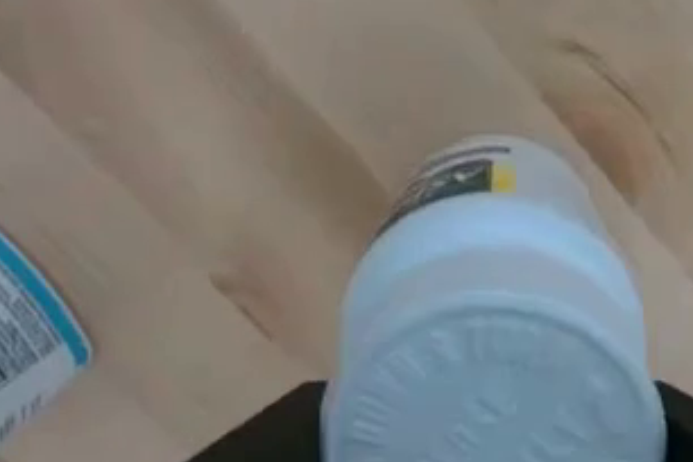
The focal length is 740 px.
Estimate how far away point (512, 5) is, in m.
0.158
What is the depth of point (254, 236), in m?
0.182
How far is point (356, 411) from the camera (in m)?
0.087
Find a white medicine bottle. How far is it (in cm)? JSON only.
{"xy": [494, 426], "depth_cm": 8.6}
